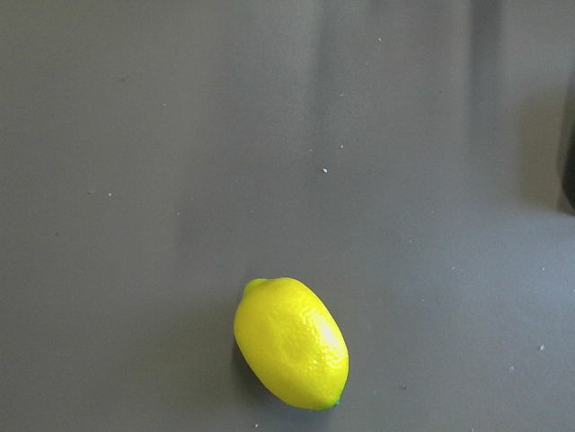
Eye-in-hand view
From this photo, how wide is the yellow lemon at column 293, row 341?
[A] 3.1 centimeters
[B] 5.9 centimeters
[B]
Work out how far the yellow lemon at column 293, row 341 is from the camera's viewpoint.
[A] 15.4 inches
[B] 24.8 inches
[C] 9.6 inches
[C]
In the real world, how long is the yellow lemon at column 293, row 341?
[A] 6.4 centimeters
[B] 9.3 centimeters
[B]
